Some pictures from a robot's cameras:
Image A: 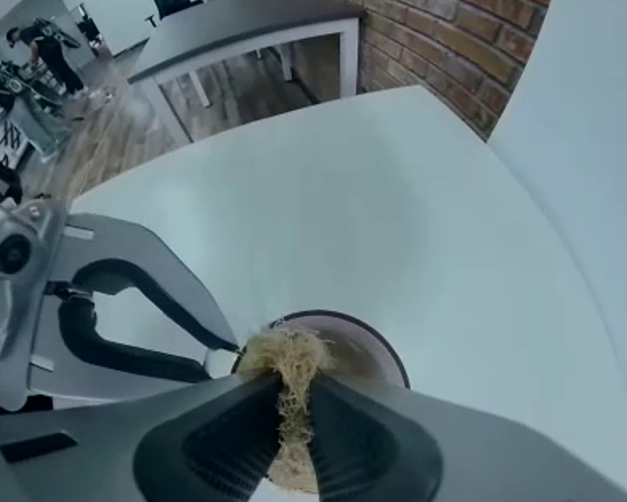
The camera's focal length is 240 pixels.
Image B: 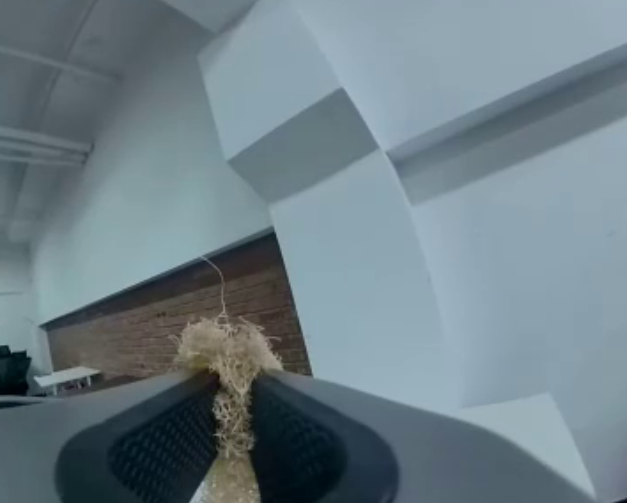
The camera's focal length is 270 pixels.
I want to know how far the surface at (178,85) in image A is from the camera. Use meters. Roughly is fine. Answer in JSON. {"answer_m": 1.61}
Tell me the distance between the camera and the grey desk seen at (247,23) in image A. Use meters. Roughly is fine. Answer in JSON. {"answer_m": 0.58}
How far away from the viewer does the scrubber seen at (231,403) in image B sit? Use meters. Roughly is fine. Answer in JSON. {"answer_m": 0.09}
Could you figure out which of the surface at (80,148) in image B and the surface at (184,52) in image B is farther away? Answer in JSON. {"answer": "surface at (80,148) in image B"}
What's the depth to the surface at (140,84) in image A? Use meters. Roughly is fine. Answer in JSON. {"answer_m": 0.52}
